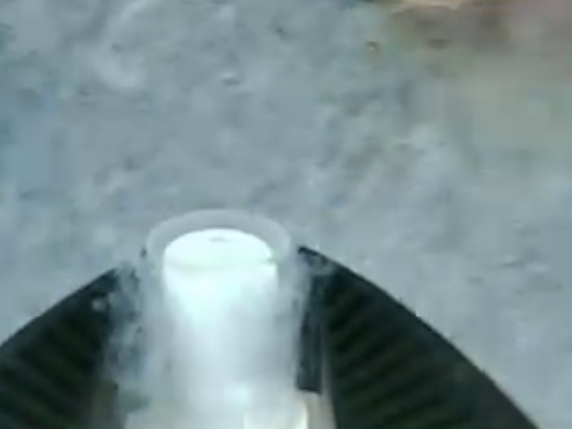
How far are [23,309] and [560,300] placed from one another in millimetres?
118

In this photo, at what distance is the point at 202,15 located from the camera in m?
0.196

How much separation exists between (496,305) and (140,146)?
85 millimetres

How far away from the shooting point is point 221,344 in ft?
0.407

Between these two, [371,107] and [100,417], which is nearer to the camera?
[100,417]

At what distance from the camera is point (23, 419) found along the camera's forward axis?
0.102 meters

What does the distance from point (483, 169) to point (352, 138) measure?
0.028 meters

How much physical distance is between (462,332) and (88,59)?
0.331ft

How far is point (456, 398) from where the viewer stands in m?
0.103

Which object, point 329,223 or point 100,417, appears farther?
point 329,223

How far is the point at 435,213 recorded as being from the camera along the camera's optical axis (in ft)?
0.675

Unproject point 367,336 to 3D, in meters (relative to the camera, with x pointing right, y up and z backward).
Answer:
(0.010, -0.015, -0.117)

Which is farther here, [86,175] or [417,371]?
[86,175]

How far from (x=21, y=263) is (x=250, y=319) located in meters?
0.102

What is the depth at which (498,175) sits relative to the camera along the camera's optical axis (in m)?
0.204

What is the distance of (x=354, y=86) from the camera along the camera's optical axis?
0.655ft

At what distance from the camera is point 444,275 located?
0.209 metres

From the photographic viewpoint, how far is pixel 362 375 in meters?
0.110

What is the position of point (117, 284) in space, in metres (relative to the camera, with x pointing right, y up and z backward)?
(-0.023, -0.010, -0.129)

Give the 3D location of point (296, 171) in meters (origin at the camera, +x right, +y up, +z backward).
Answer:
(0.002, 0.009, -0.204)

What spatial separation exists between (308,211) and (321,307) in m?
0.083
